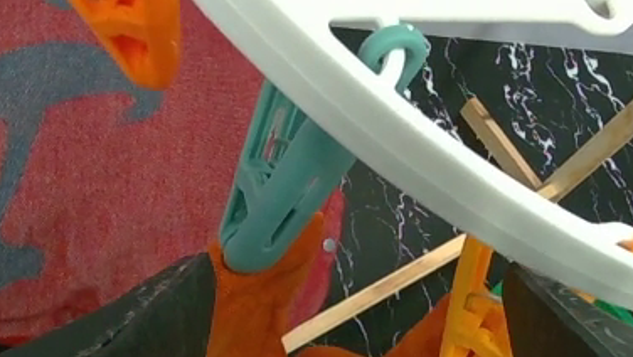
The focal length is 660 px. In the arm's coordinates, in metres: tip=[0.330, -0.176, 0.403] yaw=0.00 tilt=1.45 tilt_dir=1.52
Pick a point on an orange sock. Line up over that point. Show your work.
Orange sock: at (251, 319)
Where the gripper would land: (362, 276)
Offset right in the image ≈ -0.018 m
Offset up in the image ≈ 0.000 m
Image right, in the arm's axes = (cos(yaw), sin(yaw)) = (cos(0.00), sin(0.00)) = (1.000, 0.000)
Image up, in the arm's axes = (-sin(yaw), cos(yaw)) = (0.000, 1.000)
Move = offset right · image right + offset up · image up = -0.018 · (1.000, 0.000) + 0.000 · (0.000, 1.000) = (-0.018, 0.000) m
New position = tip + move = (0.330, -0.176) + (-0.018, 0.000) = (0.312, -0.176) m
Distance to move = √((-0.018)² + 0.000²) = 0.018 m
Lined up before the move (within 0.02 m)? 0.018 < 0.02, so yes
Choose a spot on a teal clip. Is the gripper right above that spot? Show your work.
Teal clip: at (292, 167)
Where the gripper would land: (362, 276)
Offset right in the image ≈ -0.022 m
Offset up in the image ≈ 0.012 m
Image right, in the arm's axes = (cos(yaw), sin(yaw)) = (cos(0.00), sin(0.00)) = (1.000, 0.000)
Image up, in the arm's axes = (-sin(yaw), cos(yaw)) = (0.000, 1.000)
Move = offset right · image right + offset up · image up = -0.022 · (1.000, 0.000) + 0.012 · (0.000, 1.000) = (-0.022, 0.012) m
New position = tip + move = (0.330, -0.176) + (-0.022, 0.012) = (0.308, -0.164) m
Distance to move = √((-0.022)² + 0.012²) = 0.025 m
Lined up (within 0.02 m)? 0.025 ≥ 0.02, so no
